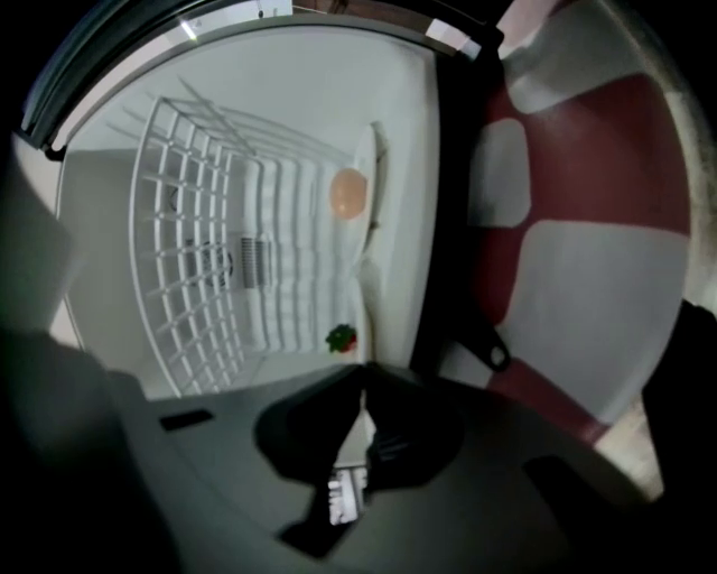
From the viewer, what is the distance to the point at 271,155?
0.197m

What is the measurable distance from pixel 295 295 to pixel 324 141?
0.771ft

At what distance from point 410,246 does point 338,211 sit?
107mm

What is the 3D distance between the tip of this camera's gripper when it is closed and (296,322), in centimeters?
21.6

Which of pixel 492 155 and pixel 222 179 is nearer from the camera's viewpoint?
pixel 492 155

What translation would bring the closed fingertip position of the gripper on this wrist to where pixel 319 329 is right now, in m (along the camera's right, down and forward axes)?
(-0.070, 0.030, 0.195)

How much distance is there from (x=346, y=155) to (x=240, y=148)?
0.151 metres

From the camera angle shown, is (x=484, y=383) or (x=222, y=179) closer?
(x=484, y=383)

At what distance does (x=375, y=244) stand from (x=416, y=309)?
6.6 cm

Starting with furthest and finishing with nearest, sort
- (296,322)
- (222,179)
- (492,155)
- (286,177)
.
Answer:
(296,322) → (286,177) → (222,179) → (492,155)

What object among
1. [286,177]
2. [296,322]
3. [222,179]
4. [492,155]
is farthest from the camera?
[296,322]

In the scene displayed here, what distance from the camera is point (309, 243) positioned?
0.261 metres

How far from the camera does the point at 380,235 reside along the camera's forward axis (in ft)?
0.423

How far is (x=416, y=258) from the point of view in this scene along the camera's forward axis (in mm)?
84

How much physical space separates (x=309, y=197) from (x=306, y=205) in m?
0.013

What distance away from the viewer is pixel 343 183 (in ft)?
0.507

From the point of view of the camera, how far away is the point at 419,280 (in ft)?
0.282

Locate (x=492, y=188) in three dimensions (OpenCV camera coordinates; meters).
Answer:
(0.080, -0.058, 0.080)

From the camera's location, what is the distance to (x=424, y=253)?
0.271 ft

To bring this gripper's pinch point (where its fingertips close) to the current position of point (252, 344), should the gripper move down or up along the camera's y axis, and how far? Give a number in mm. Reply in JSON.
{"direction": "down", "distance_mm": 65}

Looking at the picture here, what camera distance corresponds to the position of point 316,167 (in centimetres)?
22.8

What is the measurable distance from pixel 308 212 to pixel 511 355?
0.286 m

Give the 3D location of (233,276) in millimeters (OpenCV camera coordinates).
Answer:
(-215, -13, 244)

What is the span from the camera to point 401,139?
93mm

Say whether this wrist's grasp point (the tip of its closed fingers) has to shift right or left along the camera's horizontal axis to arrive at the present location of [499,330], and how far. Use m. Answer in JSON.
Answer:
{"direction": "right", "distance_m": 0.086}

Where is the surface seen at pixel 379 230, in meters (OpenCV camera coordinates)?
(0.014, -0.043, 0.131)
